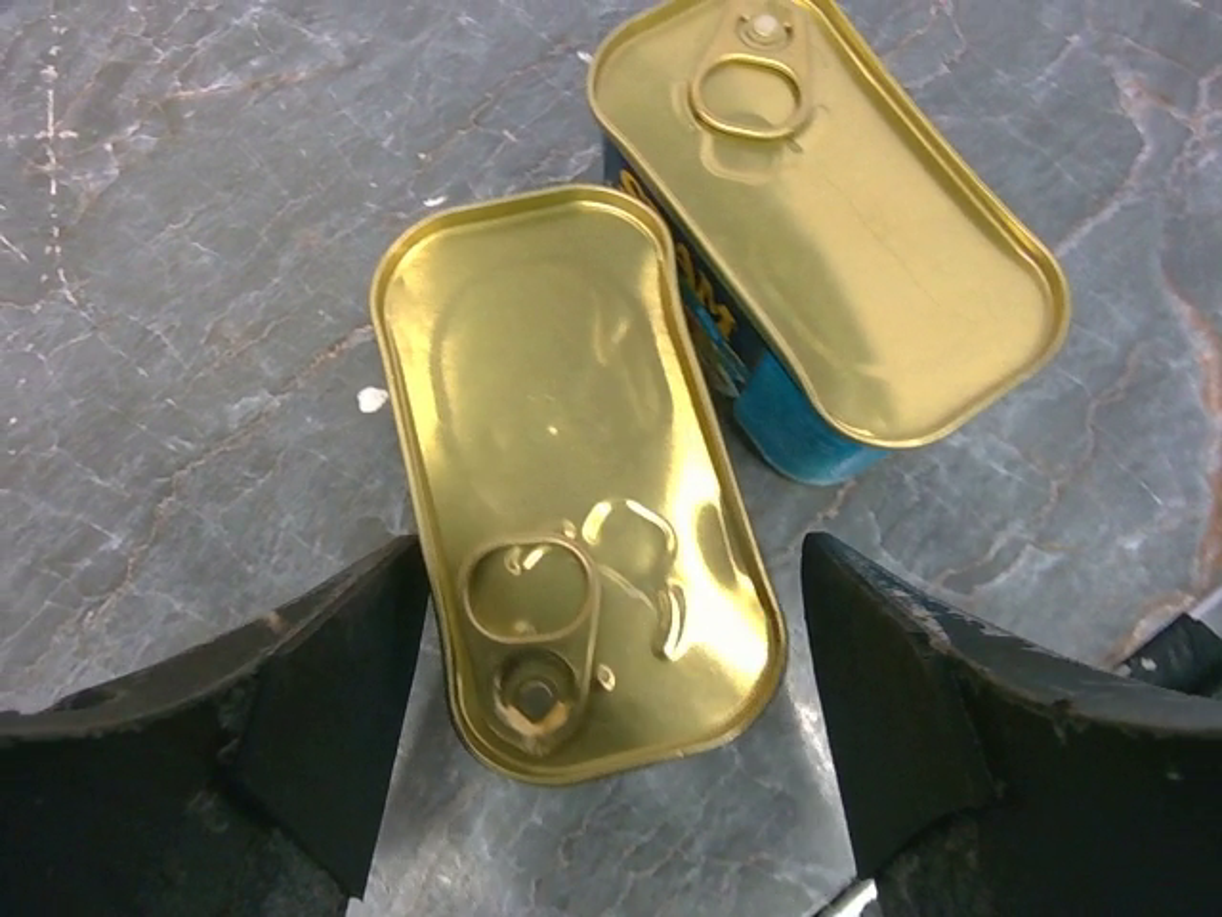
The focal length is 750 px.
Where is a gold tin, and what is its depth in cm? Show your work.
Position in the image: (613, 629)
Edge pixels: (517, 197), (637, 764)
Span in pixels = √((637 - 517)² + (764 - 197)²) = 580 px
True span ≈ 9.9 cm
Distance from the camera = focal length × true span / span in pixels = 750 × 9.9 / 580 = 12.8 cm
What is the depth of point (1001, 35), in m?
0.211
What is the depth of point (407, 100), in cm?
20.0
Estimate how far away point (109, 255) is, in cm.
18.6
